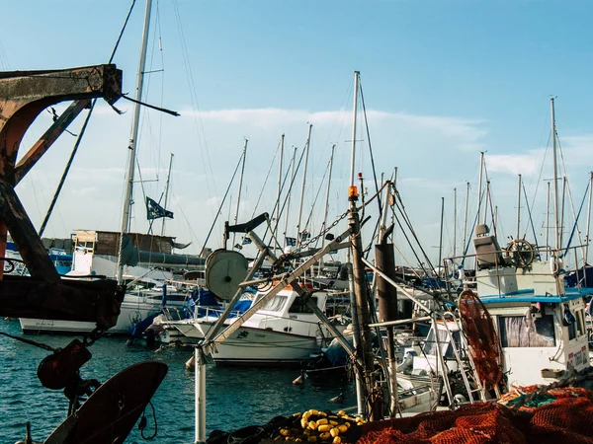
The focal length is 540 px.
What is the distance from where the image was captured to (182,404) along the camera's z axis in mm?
19938

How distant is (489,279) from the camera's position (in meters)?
14.3

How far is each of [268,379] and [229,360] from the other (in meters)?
2.75

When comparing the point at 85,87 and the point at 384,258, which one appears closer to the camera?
the point at 85,87

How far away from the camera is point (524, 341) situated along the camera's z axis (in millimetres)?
12859

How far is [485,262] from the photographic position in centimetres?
1472

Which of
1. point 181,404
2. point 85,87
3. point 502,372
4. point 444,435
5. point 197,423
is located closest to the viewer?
point 85,87

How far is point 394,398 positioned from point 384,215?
3231 mm

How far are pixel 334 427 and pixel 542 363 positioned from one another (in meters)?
7.88

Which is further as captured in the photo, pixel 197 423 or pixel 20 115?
pixel 197 423

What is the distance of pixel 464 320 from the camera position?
32.7 feet

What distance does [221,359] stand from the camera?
2655 centimetres

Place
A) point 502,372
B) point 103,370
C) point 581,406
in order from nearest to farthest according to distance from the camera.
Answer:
point 581,406
point 502,372
point 103,370

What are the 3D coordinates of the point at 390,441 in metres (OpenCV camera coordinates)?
(0.99, 2.31, 5.71)

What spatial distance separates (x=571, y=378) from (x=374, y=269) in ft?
14.7

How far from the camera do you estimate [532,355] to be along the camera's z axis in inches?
500

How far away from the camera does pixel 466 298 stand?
10.4 meters

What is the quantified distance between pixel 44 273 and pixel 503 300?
11.2 m

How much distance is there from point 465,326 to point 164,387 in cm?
1596

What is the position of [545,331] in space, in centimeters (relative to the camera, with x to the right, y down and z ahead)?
(588, 258, 1284)

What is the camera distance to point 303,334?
89.9 feet

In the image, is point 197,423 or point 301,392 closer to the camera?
point 197,423

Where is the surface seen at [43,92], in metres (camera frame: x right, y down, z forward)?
(-2.18, -1.12, 4.70)
